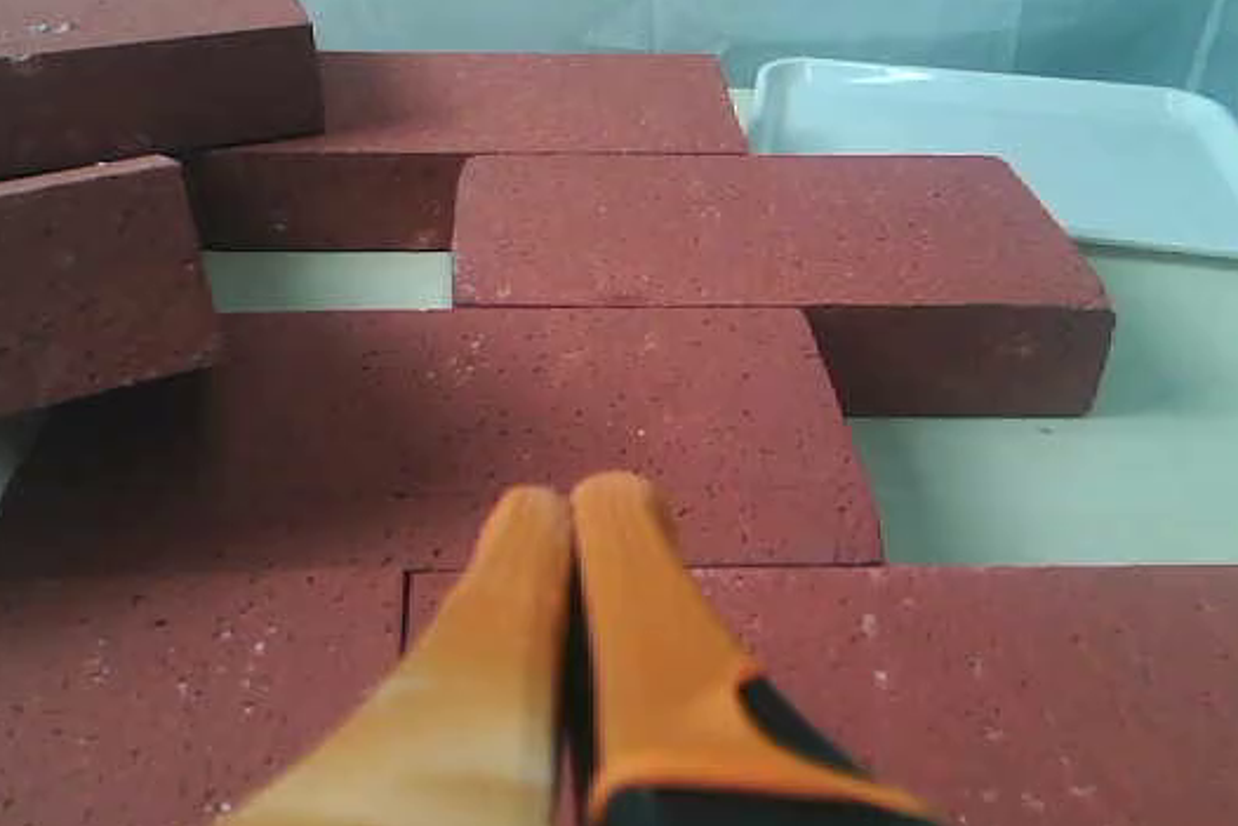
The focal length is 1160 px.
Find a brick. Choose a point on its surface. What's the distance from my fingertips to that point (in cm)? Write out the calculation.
Where the fingertips would meet: at (580, 573), depth ~ 12.0 cm
Brick: at (952, 302), depth ~ 40.7 cm
Forward = object depth - fingertip depth = 40.7 - 12.0 = 28.7 cm
Right of the fingertips ~ 12.9 cm
Down from the fingertips ~ -1.9 cm
Total distance = sqrt(forward**2 + right**2 + down**2) = sqrt(28.7**2 + 12.9**2 + (-1.9)**2) = 31.5 cm
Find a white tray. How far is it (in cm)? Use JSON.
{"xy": [1135, 165], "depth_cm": 61.1}
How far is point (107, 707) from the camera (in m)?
0.256
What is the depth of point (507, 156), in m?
0.495
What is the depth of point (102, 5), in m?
0.489
